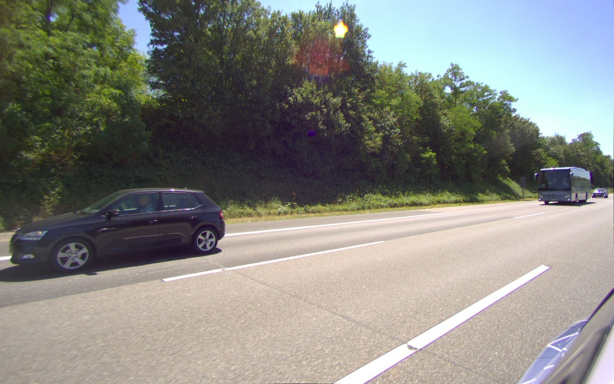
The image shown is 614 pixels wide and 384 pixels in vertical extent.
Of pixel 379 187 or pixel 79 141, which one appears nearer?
pixel 79 141

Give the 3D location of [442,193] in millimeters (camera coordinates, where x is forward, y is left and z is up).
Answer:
(31251, -13726, -495)

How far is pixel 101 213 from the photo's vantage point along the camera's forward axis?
662 cm

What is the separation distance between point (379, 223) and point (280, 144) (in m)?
11.6

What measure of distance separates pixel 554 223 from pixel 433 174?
71.7 ft

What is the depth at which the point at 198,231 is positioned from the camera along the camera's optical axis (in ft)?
23.2

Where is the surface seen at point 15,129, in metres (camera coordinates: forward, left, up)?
(12.68, 11.47, 2.25)

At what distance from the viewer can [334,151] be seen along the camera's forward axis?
25.3 meters

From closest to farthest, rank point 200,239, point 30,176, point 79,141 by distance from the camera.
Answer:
point 200,239 → point 30,176 → point 79,141

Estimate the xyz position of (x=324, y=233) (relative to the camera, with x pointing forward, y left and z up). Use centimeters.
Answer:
(1028, -69, -141)

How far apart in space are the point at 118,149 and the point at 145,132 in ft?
12.6

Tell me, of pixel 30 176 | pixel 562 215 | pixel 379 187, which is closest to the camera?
pixel 30 176

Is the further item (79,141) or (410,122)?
(410,122)

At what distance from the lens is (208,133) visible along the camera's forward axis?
835 inches

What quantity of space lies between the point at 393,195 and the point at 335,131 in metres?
7.25

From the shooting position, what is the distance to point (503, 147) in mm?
48248

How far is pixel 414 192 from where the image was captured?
29.1 m

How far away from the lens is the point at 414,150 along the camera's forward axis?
108ft

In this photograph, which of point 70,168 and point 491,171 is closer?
point 70,168

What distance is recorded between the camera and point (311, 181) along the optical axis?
2346 centimetres

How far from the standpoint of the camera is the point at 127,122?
14692 millimetres

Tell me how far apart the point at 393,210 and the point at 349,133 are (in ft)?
27.4

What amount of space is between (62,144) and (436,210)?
21.2 m
